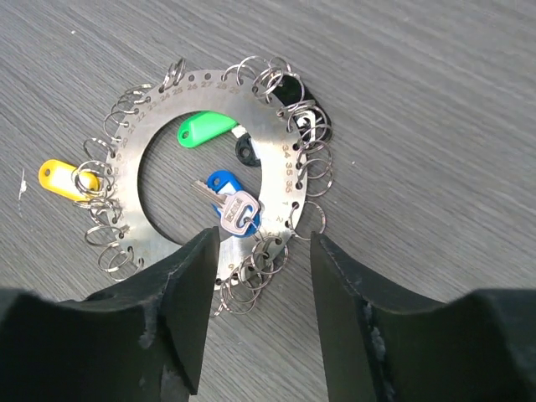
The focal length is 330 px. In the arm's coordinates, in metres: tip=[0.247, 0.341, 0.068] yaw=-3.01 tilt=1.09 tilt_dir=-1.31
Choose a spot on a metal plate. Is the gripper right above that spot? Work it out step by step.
Metal plate: at (202, 91)
Going straight down, the gripper lands at: (282, 246)
Gap right in the image ~ -0.051 m
Gap up in the image ~ 0.101 m
Image right, in the arm's axes = (cos(yaw), sin(yaw)) = (cos(-3.01), sin(-3.01)) = (-0.991, -0.131)
Image up, in the arm's axes = (-sin(yaw), cos(yaw)) = (0.131, -0.991)
Move = gap right * image right + gap up * image up = -0.051 * (-0.991, -0.131) + 0.101 * (0.131, -0.991) = (0.064, -0.093) m
Goal = tip + move = (0.247, 0.341) + (0.064, -0.093) = (0.311, 0.248) m
Distance to move = sqrt(0.064**2 + (-0.093)**2) = 0.113 m
Lined up (within 0.02 m)? 0.113 >= 0.02, so no
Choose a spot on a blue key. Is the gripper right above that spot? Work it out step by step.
Blue key: at (222, 182)
Going straight down, the gripper lands at: (282, 246)
Gap right in the image ~ -0.037 m
Gap up in the image ~ 0.040 m
Image right, in the arm's axes = (cos(yaw), sin(yaw)) = (cos(-3.01), sin(-3.01)) = (-0.991, -0.131)
Image up, in the arm's axes = (-sin(yaw), cos(yaw)) = (0.131, -0.991)
Move = gap right * image right + gap up * image up = -0.037 * (-0.991, -0.131) + 0.040 * (0.131, -0.991) = (0.042, -0.035) m
Goal = tip + move = (0.247, 0.341) + (0.042, -0.035) = (0.289, 0.306) m
Distance to move = sqrt(0.042**2 + (-0.035)**2) = 0.055 m
Lined up (within 0.02 m)? 0.055 >= 0.02, so no
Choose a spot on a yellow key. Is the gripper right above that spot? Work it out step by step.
Yellow key: at (54, 172)
Going straight down, the gripper lands at: (282, 246)
Gap right in the image ~ -0.160 m
Gap up in the image ~ 0.053 m
Image right, in the arm's axes = (cos(yaw), sin(yaw)) = (cos(-3.01), sin(-3.01)) = (-0.991, -0.131)
Image up, in the arm's axes = (-sin(yaw), cos(yaw)) = (0.131, -0.991)
Move = gap right * image right + gap up * image up = -0.160 * (-0.991, -0.131) + 0.053 * (0.131, -0.991) = (0.166, -0.032) m
Goal = tip + move = (0.247, 0.341) + (0.166, -0.032) = (0.413, 0.309) m
Distance to move = sqrt(0.166**2 + (-0.032)**2) = 0.169 m
Lined up (within 0.02 m)? 0.169 >= 0.02, so no
